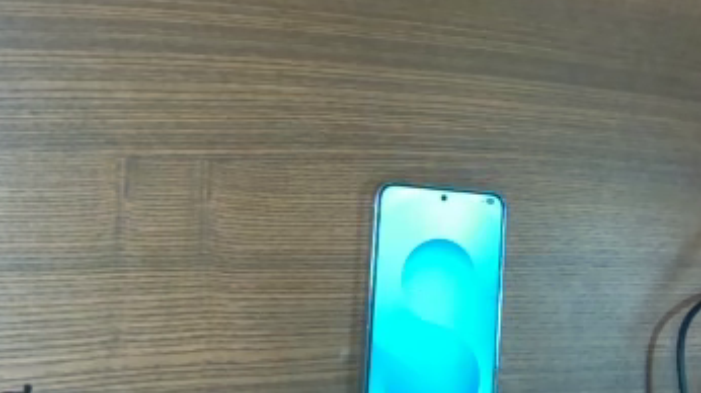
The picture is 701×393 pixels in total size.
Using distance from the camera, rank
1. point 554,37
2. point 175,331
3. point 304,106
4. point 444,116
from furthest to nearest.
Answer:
point 554,37
point 444,116
point 304,106
point 175,331

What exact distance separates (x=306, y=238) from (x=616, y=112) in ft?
0.65

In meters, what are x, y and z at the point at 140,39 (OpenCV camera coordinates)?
(-0.095, -0.071, 0.300)

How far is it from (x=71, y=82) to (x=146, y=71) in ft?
0.11

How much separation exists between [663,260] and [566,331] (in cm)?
7.8

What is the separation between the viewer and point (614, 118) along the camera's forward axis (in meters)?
0.38

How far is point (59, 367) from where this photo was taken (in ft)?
0.92

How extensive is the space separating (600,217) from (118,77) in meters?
0.27

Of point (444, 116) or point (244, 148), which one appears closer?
point (244, 148)

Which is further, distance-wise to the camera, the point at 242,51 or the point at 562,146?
the point at 562,146

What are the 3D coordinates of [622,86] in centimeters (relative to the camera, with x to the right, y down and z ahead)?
(15.9, -6.4, 38.0)

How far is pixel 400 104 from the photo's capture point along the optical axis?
0.34m

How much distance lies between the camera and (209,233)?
30.3 centimetres

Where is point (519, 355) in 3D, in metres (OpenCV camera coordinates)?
(0.090, 0.085, 0.349)

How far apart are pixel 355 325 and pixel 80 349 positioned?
0.411 ft

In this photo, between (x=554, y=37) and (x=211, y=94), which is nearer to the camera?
(x=211, y=94)

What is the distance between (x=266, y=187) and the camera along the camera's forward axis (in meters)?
0.31

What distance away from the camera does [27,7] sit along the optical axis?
0.940 feet

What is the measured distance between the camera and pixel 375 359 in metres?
0.32

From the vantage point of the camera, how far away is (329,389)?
12.43 inches

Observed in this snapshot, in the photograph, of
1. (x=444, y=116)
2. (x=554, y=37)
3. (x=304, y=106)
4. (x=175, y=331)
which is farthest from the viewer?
(x=554, y=37)

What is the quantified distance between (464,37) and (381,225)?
0.11m

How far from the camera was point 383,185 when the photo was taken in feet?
1.08
